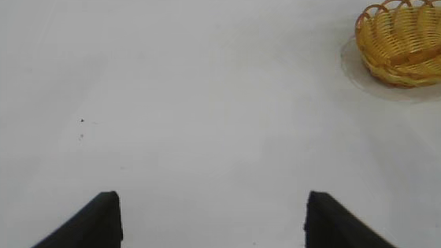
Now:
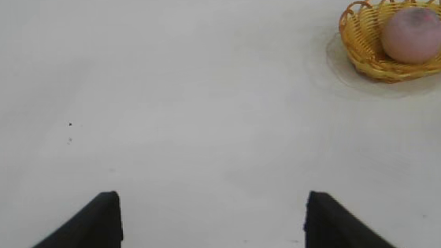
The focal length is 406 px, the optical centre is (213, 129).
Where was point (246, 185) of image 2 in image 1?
[254, 187]
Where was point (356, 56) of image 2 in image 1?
[371, 60]
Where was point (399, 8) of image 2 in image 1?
[417, 12]
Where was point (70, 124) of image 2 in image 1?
[82, 120]
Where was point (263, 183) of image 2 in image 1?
[272, 185]
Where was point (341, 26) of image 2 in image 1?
[357, 29]
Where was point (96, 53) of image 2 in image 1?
[109, 49]
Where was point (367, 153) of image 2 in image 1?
[379, 159]
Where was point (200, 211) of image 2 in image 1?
[207, 212]
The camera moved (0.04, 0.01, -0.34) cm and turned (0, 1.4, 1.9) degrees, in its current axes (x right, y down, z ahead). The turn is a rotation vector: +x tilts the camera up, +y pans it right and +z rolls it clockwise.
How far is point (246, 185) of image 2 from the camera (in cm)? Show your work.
Match in image 1: (254, 187)
Lens distortion: small
With the camera's turn undone = (254, 187) rotated by (0, -1.4, -1.9) degrees = (246, 186)
Parallax in y = 186 - 185 = 1 px, too small to triangulate
Depth: about 38.8 cm
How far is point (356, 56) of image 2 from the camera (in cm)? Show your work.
Match in image 1: (371, 60)
Lens distortion: small
With the camera's turn undone = (371, 60) rotated by (0, -1.4, -1.9) degrees = (357, 56)
Parallax in x = 357 - 356 = 1 px, too small to triangulate
Depth: about 45.6 cm
